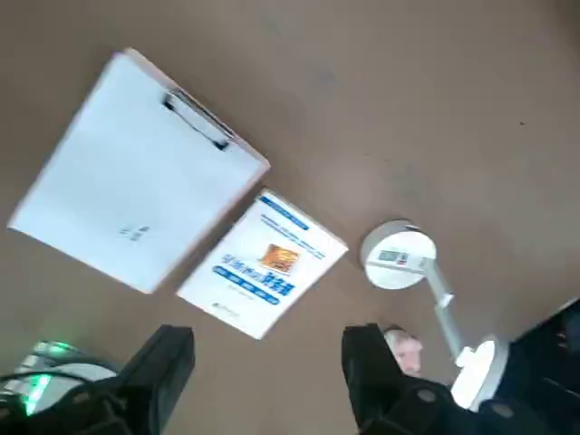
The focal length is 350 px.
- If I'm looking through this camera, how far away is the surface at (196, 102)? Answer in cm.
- 44 centimetres
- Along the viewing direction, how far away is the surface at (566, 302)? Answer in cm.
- 73 centimetres
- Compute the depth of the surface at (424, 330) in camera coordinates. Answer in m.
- 0.72 metres
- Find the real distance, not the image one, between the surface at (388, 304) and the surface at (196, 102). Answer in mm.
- 487 millimetres
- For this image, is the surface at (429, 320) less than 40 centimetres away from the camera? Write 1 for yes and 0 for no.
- 0
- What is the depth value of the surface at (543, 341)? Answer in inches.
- 36 inches
